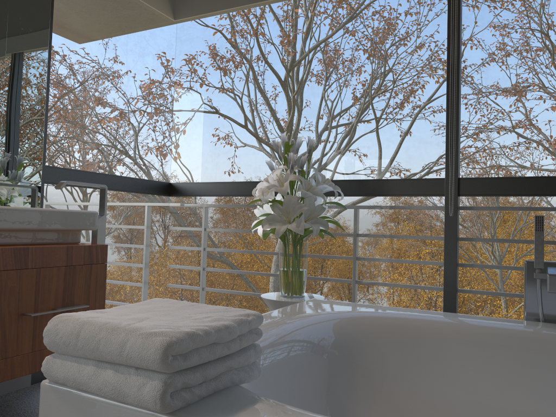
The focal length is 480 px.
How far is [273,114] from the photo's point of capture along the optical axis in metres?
13.7

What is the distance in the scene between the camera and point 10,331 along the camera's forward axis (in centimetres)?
174

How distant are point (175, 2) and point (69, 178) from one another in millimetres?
1482

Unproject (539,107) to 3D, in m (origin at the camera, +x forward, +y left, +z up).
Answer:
(3.92, -2.13, 0.78)

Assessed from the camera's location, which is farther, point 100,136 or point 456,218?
point 100,136

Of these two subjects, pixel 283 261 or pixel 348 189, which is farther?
pixel 348 189

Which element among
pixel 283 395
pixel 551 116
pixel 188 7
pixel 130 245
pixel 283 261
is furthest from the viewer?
pixel 130 245

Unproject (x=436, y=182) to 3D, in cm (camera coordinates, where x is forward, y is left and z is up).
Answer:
(246, -81, 11)

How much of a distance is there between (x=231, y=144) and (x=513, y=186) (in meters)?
18.5

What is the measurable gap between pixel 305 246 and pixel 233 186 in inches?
36.1

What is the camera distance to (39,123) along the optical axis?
7.75ft

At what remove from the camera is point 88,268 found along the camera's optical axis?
2.05 m

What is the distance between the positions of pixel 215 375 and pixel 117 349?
0.60ft

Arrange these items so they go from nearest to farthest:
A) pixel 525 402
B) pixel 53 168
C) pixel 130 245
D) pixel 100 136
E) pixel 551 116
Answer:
1. pixel 525 402
2. pixel 53 168
3. pixel 551 116
4. pixel 100 136
5. pixel 130 245

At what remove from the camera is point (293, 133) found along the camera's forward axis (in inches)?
597

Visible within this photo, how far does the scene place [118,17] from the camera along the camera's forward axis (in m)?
7.94

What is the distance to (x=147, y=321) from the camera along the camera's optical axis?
2.95ft

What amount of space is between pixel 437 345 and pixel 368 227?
2851 millimetres

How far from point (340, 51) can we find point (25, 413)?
17.7 metres

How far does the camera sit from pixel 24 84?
2.29 meters

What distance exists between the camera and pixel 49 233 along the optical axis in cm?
201

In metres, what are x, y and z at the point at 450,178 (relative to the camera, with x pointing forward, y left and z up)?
(2.41, -0.86, 0.12)

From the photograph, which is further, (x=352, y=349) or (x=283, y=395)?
(x=352, y=349)
